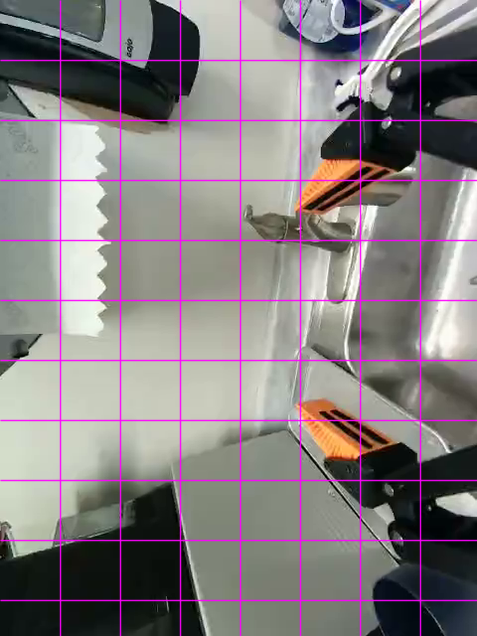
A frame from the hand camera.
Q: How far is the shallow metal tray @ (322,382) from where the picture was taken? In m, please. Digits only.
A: 0.532
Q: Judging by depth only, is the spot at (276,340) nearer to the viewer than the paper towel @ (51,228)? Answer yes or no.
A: No.
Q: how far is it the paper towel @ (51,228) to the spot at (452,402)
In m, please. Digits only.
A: 0.589
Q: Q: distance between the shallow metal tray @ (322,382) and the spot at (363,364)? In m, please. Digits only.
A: 0.105
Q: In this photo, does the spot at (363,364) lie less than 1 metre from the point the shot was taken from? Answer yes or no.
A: Yes.
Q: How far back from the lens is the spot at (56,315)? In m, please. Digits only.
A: 0.235
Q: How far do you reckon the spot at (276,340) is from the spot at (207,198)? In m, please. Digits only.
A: 0.340
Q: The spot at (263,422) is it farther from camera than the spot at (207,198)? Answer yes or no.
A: Yes.
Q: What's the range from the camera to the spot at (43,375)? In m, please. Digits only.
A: 0.404
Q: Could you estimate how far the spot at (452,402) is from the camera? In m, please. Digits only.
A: 0.382
